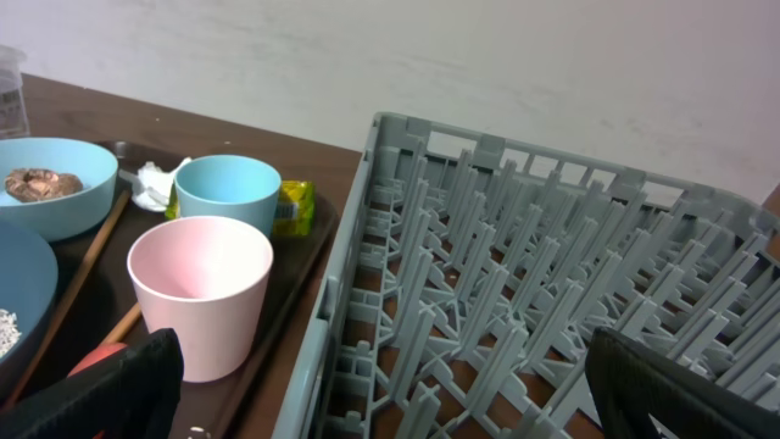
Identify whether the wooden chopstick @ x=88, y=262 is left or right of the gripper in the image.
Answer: Going by the photo, left.
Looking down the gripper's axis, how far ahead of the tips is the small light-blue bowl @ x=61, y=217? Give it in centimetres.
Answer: 21.0 centimetres or so.
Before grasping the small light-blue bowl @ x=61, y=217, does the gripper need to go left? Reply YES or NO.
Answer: YES
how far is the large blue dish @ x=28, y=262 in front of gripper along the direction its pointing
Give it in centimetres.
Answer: 14.6 centimetres ahead.
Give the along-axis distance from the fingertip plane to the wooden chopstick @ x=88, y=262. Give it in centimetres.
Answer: About 18.8 centimetres.
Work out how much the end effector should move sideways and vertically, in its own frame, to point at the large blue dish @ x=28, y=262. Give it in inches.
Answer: To center the large blue dish @ x=28, y=262 on the tool axis, the gripper moves 9.2 inches to the left and 2.4 inches down.
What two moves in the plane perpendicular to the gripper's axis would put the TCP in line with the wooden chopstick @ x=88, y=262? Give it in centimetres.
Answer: Aligning the claw with the wooden chopstick @ x=88, y=262 in gripper coordinates takes 23.3 centimetres to the left and 8.7 centimetres down.
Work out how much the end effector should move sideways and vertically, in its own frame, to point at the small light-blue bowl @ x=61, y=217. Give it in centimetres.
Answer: Shift 26.0 centimetres to the left and 5.8 centimetres down.
